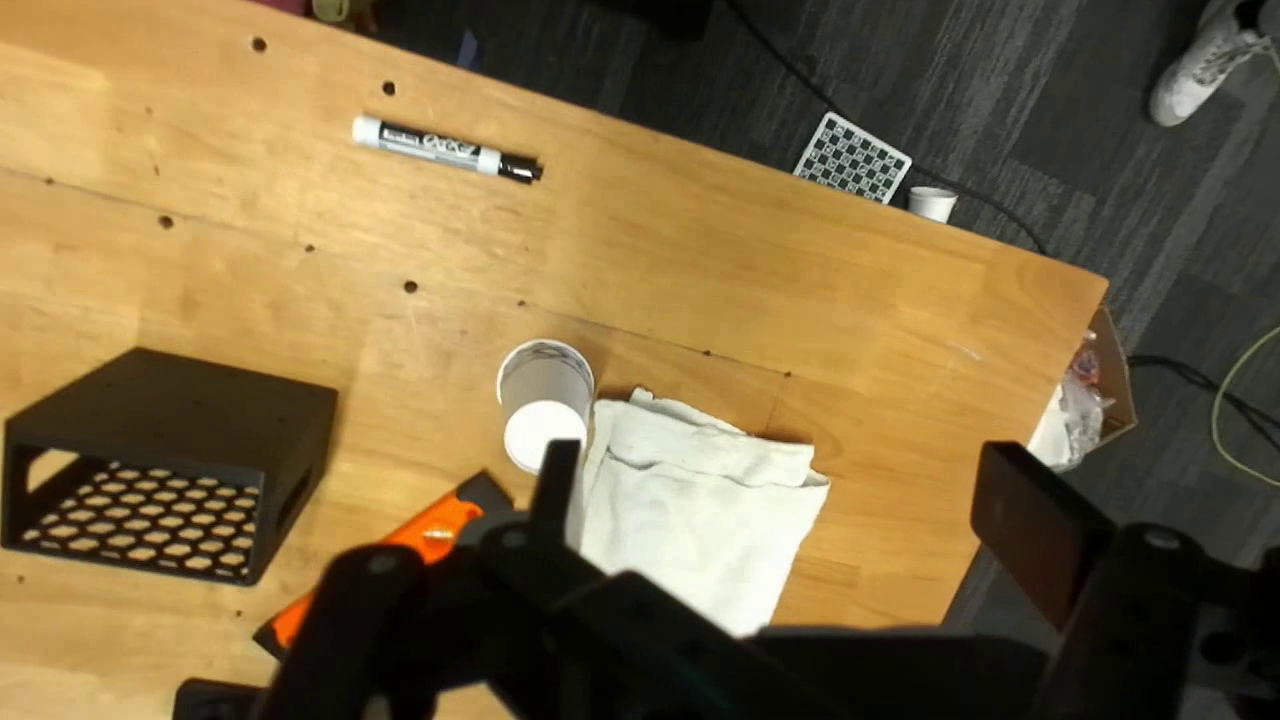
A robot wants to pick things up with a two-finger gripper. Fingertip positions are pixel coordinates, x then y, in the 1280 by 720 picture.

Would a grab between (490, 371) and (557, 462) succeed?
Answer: Yes

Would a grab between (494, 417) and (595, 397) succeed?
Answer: Yes

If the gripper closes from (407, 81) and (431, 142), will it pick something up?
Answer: No

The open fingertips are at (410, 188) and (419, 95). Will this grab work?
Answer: Yes

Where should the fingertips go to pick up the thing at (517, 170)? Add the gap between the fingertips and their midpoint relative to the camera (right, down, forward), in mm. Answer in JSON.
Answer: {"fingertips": [[446, 183], [458, 122]], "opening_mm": 40, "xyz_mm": [-126, -140, 489]}

